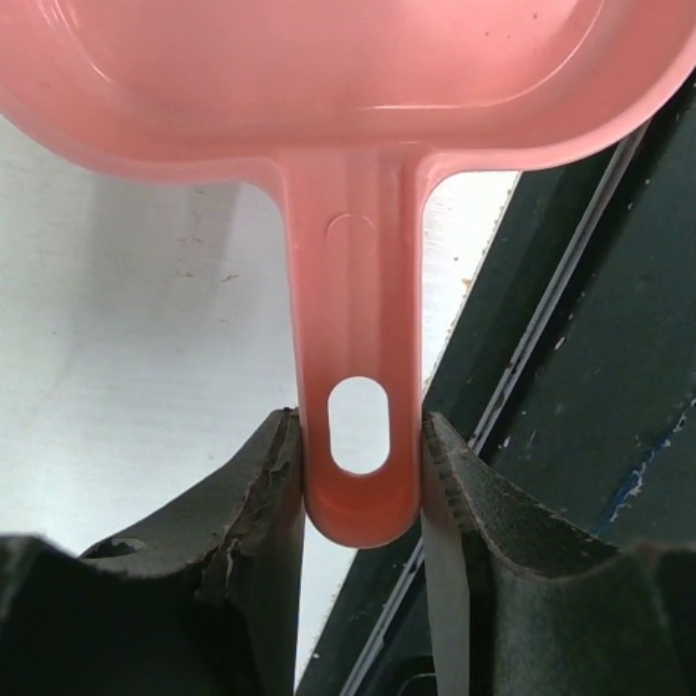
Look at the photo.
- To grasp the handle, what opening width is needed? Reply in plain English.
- About 24 mm.
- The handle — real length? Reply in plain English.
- Maybe 81 mm.
